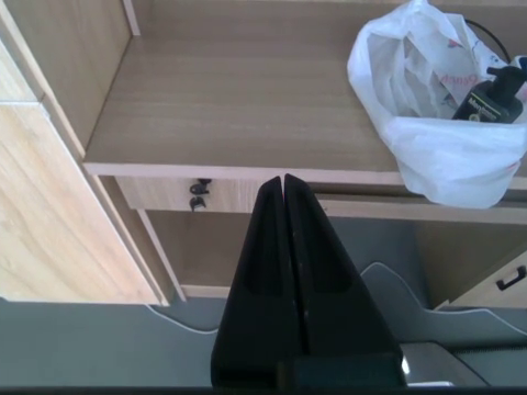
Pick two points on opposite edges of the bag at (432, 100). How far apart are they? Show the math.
True size ≈ 34.2 cm
Endpoints: (363, 28), (509, 180)
Size in pixels = sqrt((509 - 363)^2 + (180 - 28)^2) = 211 px
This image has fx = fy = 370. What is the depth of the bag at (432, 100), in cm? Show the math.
Depth = focal length * true size / size in pixels = 370 * 34.2 / 211 = 60.0 cm
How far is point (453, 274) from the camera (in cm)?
103.5
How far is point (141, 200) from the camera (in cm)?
66.0
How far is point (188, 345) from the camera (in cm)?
111.2
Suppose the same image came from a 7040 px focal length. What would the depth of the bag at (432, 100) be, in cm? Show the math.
Depth = focal length * true size / size in pixels = 7040 * 34.2 / 211 = 1141.1 cm
